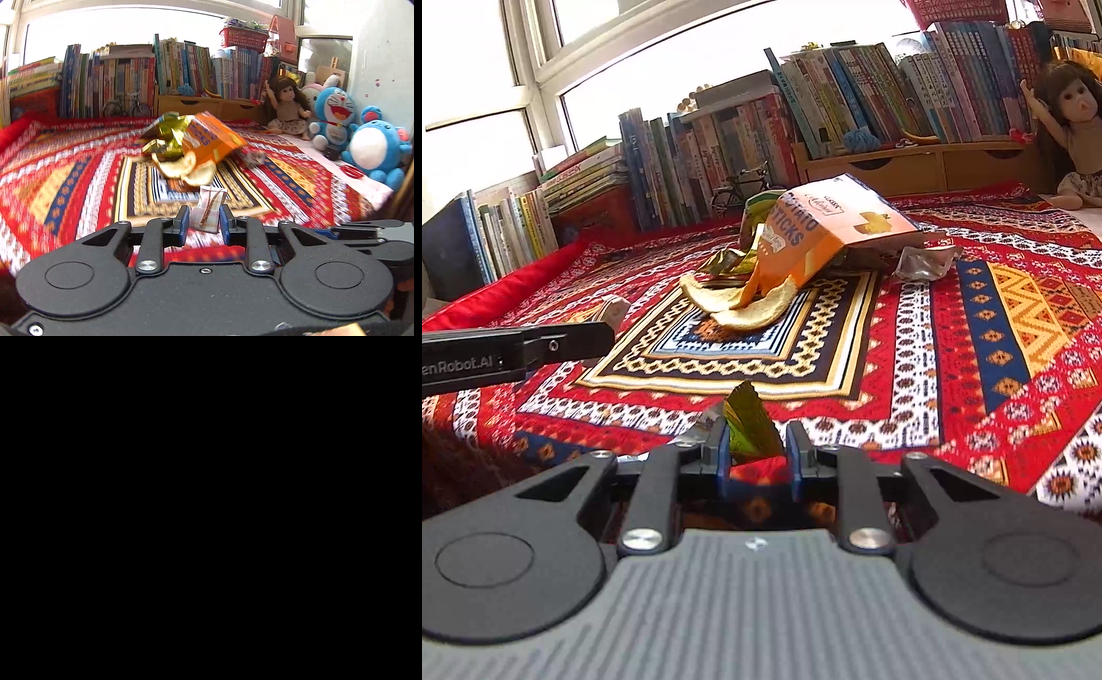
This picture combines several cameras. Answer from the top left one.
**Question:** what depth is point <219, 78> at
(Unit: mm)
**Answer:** Approx. 714 mm.

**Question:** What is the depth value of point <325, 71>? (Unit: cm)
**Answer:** Approx. 67.9 cm.

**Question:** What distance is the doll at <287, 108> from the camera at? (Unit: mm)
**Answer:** Approx. 700 mm.

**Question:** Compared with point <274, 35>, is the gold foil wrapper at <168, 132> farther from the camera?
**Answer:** No.

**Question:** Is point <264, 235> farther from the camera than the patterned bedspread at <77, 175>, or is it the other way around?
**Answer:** The patterned bedspread at <77, 175>.

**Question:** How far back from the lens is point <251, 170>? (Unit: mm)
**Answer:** Approx. 388 mm.

